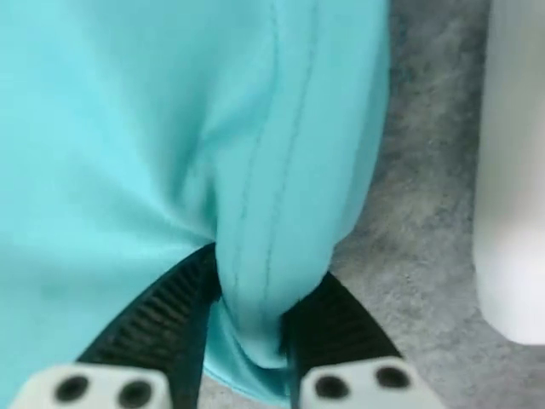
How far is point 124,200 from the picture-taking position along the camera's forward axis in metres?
0.119

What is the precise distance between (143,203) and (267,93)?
0.173 ft

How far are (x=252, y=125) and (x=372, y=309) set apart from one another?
0.088 meters

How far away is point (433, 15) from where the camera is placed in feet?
0.280

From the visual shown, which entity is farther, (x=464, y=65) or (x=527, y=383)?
(x=527, y=383)

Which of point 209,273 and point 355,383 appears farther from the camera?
point 209,273

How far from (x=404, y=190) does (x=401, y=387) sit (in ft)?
0.183

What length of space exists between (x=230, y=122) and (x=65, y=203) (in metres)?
0.060

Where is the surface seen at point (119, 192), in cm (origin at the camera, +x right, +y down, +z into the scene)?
(-4.5, -0.2, 11.8)

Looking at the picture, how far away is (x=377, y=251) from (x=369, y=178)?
0.030 m

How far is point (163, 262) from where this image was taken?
13.1 centimetres

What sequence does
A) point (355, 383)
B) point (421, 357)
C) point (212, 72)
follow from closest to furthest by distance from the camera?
1. point (355, 383)
2. point (212, 72)
3. point (421, 357)

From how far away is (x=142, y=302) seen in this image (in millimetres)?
97

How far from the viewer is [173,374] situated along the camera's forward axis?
3.10 inches

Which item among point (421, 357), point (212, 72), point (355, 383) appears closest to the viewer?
point (355, 383)

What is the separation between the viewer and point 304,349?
87mm

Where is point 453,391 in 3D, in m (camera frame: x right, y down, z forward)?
(0.086, 0.089, 0.181)

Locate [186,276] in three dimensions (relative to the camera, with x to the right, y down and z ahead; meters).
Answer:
(-0.023, 0.021, 0.108)

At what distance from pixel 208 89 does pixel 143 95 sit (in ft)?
0.054

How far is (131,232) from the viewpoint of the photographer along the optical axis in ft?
0.415

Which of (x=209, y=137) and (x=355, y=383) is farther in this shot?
(x=209, y=137)

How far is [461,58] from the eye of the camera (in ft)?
0.297

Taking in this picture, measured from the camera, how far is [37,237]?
0.423 feet
